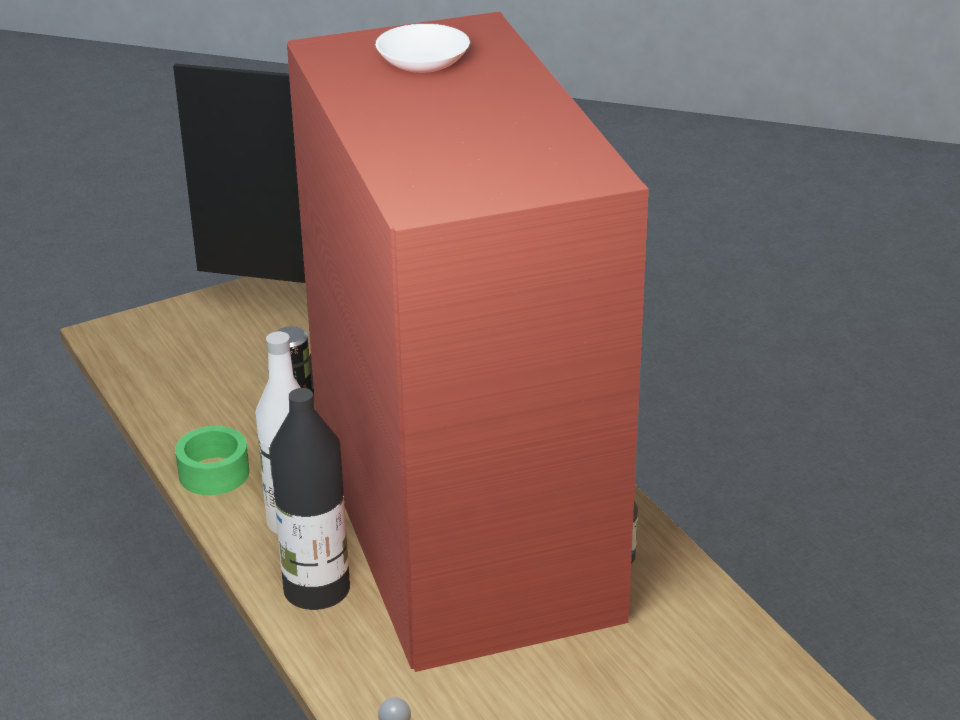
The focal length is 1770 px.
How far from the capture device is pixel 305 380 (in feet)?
8.630

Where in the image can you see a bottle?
(309, 507)

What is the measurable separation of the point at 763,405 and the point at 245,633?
1368 millimetres

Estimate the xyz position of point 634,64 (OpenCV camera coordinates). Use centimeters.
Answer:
(47.3, -90.4, 542.5)

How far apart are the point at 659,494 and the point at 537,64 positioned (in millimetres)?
1846

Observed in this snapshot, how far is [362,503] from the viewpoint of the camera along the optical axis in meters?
2.336

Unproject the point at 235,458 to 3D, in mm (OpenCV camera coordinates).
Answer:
(-345, 139, 2499)

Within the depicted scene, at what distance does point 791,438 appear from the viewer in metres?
4.055

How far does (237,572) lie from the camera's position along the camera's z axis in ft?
7.773

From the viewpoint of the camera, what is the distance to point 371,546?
2.329m

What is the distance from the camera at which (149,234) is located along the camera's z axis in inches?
191.64

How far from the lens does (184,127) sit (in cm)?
259.3

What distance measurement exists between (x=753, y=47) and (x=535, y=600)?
11.142 feet

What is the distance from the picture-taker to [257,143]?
258.0cm

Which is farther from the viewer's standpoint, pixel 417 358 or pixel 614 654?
pixel 614 654

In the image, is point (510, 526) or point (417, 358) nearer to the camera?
point (417, 358)

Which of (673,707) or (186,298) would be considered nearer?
(673,707)

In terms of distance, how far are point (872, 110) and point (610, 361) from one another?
347.9 cm
